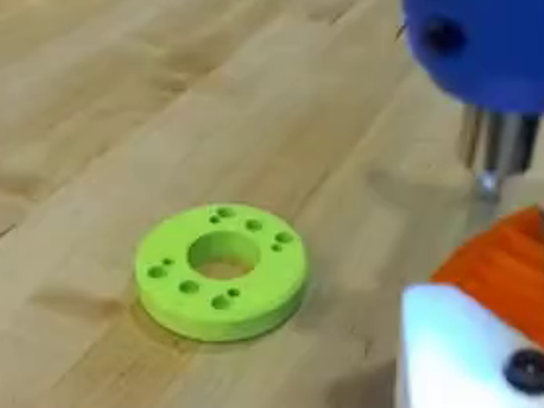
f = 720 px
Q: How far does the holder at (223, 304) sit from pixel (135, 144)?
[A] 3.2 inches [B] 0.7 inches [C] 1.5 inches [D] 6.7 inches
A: [D] 6.7 inches
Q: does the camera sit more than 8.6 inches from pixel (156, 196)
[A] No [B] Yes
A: [B] Yes
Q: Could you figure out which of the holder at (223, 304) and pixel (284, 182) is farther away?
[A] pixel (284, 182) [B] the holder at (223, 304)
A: [A] pixel (284, 182)
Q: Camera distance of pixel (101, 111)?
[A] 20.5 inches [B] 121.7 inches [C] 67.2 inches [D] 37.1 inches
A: [A] 20.5 inches
